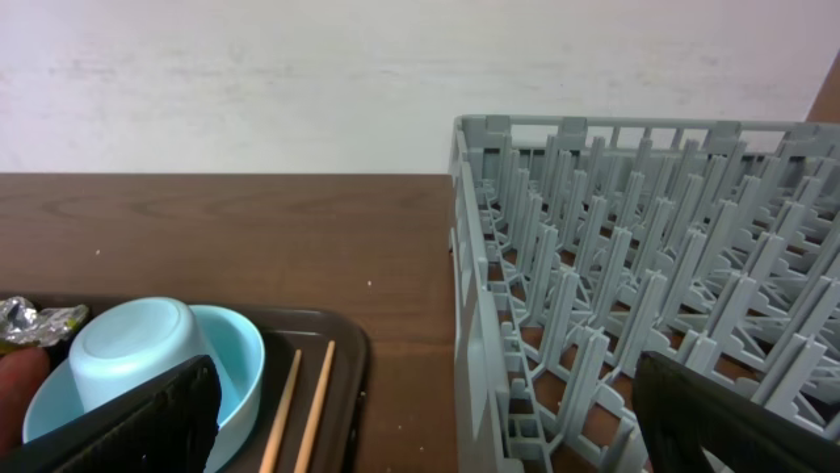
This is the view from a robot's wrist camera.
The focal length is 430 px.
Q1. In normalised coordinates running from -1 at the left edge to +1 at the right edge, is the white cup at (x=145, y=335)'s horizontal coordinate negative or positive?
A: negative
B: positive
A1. A

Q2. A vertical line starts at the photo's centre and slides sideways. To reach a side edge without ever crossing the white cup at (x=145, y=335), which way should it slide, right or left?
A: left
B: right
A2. B

